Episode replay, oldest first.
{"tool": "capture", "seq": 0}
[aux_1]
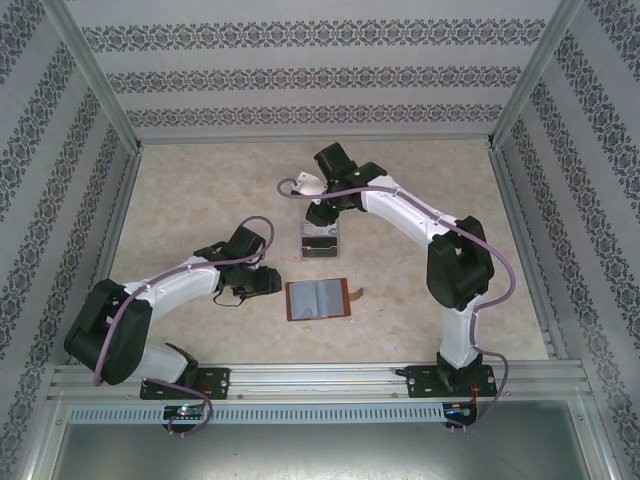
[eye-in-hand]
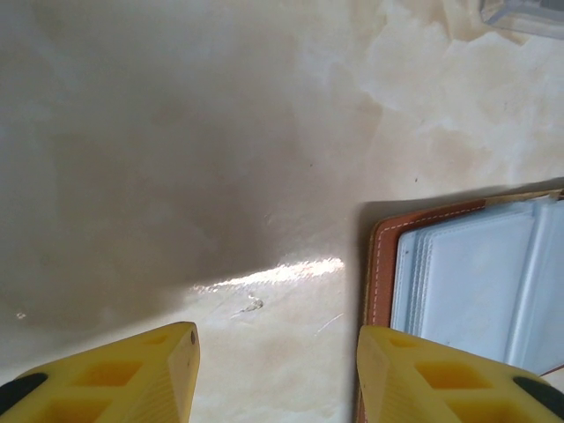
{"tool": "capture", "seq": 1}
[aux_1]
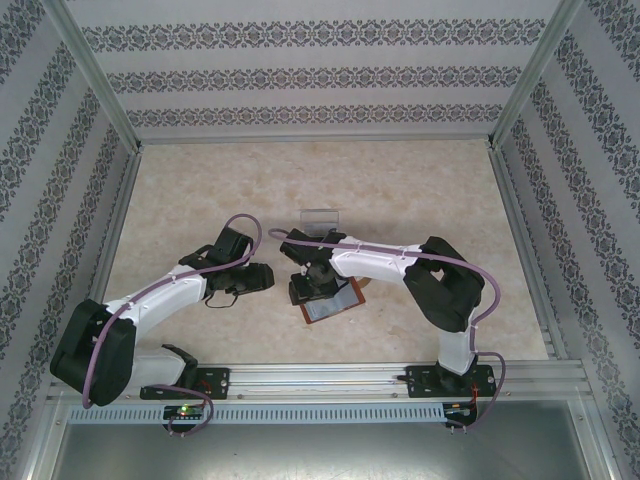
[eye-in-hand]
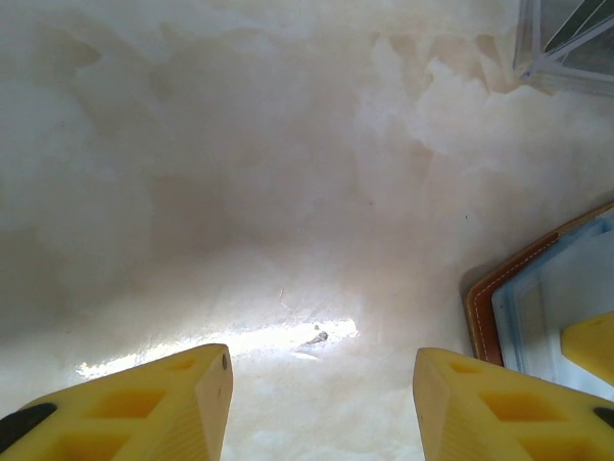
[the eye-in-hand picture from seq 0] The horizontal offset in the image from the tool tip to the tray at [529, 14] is 0.089 m to the right.
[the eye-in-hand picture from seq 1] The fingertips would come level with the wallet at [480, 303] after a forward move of 0.061 m.
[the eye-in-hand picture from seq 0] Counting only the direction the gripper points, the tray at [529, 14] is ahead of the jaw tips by 0.073 m.
